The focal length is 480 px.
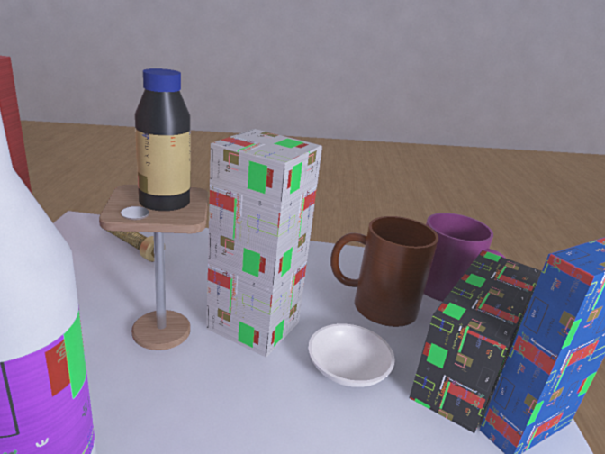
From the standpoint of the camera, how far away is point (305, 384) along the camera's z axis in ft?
1.471

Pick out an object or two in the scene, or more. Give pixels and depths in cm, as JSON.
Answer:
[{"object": "bowl", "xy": [351, 355], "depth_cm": 48.6}, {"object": "box", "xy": [259, 235], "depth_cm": 42.2}, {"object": "bottle", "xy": [163, 142], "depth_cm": 38.4}, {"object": "coin", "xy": [135, 213], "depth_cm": 39.8}]

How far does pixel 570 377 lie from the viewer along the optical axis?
0.385 metres

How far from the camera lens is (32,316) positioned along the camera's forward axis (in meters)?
0.234

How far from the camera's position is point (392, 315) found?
1.760 ft

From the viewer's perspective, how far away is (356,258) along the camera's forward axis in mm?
676

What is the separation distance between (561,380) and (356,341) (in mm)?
190

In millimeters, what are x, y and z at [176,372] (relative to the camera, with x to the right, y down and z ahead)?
(-119, 137, 442)

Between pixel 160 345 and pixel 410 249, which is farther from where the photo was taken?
pixel 410 249

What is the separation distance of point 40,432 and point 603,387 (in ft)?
5.657

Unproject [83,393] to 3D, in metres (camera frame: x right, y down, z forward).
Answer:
(-0.136, 0.103, 0.290)

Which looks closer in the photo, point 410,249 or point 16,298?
point 16,298

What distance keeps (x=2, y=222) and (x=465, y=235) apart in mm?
548

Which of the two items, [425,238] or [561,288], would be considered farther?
[425,238]

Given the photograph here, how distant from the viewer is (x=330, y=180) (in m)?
2.939

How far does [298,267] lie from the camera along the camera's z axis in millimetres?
478

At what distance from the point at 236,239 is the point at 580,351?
29.3 cm

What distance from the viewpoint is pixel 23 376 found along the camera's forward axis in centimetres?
24.3
